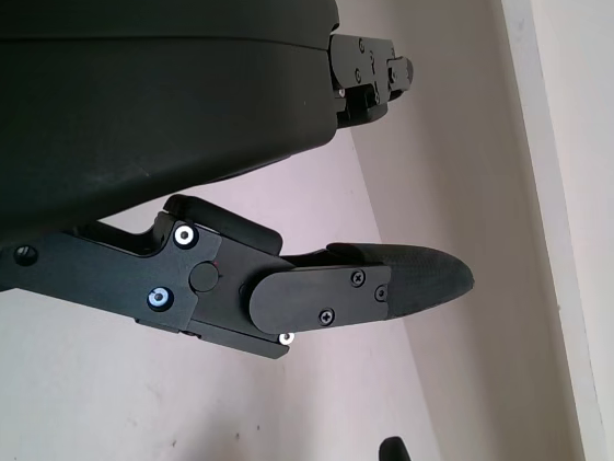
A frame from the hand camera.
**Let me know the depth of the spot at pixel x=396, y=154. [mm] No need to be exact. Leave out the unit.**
474

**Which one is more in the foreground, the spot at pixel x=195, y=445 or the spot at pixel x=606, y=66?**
spot at pixel x=195, y=445

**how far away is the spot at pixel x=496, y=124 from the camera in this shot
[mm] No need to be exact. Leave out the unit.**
420

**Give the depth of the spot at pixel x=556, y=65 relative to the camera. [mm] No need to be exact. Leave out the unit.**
387

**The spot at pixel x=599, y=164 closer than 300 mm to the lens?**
no

